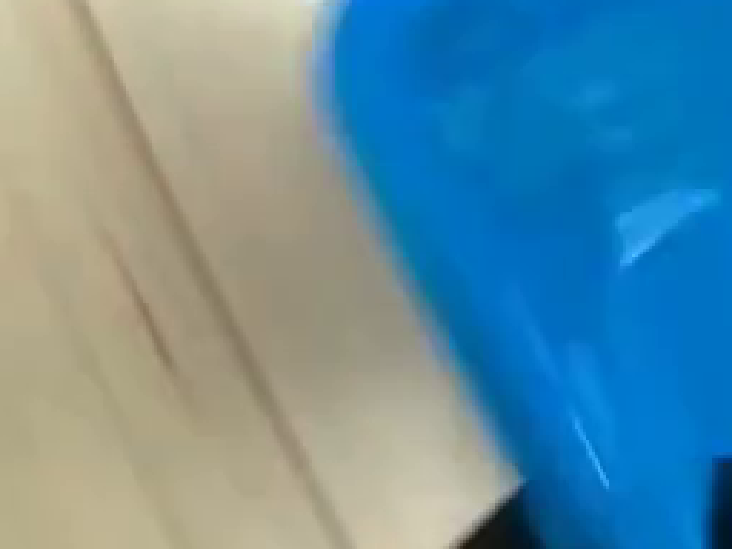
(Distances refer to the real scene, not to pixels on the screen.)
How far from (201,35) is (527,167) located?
1.70 inches

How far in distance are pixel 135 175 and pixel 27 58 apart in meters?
0.017

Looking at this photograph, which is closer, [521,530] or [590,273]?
[521,530]

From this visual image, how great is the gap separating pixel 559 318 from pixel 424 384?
0.072ft

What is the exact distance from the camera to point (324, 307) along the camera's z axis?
12.9 centimetres

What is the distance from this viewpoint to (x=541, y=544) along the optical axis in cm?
7.9

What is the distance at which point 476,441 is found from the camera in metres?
0.137

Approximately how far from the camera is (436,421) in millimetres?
135

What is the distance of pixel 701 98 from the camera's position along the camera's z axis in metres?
0.120

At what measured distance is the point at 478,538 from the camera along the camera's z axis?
3.17 inches

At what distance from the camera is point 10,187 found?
0.121 metres

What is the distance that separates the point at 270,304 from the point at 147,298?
1.5 centimetres

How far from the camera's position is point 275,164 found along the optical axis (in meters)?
0.124

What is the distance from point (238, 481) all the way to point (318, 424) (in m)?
0.013

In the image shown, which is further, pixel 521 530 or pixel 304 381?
pixel 304 381

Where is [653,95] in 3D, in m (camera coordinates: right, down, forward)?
(0.038, -0.024, 0.120)

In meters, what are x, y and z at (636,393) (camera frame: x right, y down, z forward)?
(0.039, 0.017, 0.129)

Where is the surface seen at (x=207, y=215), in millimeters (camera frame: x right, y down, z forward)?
(-19, -7, 125)

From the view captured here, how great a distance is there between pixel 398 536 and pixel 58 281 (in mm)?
59

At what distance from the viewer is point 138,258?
124 millimetres
